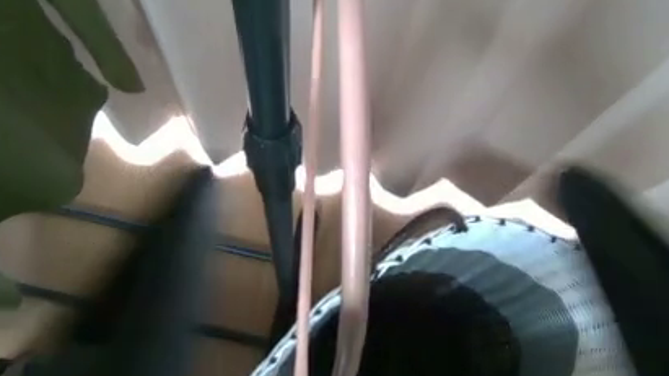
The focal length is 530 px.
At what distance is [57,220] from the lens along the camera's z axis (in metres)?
1.020

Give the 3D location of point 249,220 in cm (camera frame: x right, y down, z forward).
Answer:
(-16.8, 6.6, 106.5)

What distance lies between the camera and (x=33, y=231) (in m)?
1.016

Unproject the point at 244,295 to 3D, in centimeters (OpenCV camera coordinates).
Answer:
(-17.2, 20.9, 102.7)

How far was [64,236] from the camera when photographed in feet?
3.340

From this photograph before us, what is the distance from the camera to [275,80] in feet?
0.857

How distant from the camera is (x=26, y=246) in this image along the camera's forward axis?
101.1 centimetres

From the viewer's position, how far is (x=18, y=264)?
999 millimetres

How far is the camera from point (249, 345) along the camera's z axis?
1.004 meters

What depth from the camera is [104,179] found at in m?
1.042

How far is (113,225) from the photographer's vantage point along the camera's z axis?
1026mm
